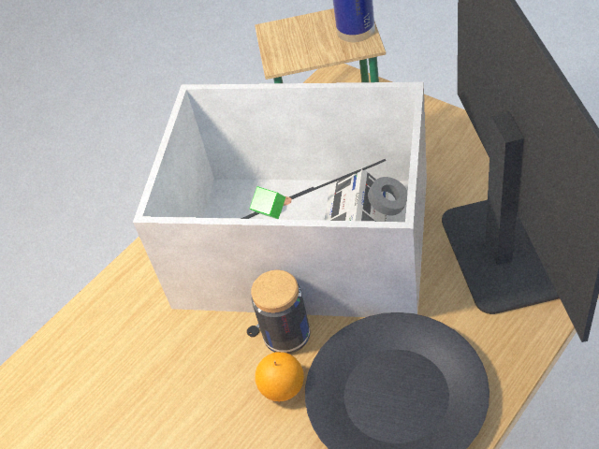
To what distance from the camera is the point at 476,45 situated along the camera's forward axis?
1229mm

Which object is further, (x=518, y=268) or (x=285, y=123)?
(x=285, y=123)

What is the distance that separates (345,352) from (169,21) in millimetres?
2257

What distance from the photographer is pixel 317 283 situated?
1.244 meters

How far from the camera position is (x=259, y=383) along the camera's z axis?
3.898 feet

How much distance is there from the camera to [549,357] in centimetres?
120.5

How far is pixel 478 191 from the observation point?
143.0 centimetres

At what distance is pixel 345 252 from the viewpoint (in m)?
1.174

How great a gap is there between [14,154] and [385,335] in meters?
1.953

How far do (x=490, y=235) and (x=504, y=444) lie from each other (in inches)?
31.68

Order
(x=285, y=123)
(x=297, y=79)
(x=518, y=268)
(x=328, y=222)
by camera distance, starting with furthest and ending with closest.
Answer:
(x=297, y=79) → (x=285, y=123) → (x=518, y=268) → (x=328, y=222)

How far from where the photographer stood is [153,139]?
2.771m

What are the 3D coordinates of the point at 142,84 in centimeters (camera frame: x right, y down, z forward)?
(-56.2, -50.2, 297.0)

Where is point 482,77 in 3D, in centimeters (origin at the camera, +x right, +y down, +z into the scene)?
(27.4, -22.1, 124.0)

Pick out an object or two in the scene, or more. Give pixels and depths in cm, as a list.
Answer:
- cube (268, 202): 126.7 cm

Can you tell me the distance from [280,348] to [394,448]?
0.753 feet

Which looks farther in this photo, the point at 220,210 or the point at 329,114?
the point at 220,210

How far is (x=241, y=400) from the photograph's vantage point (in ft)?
4.033
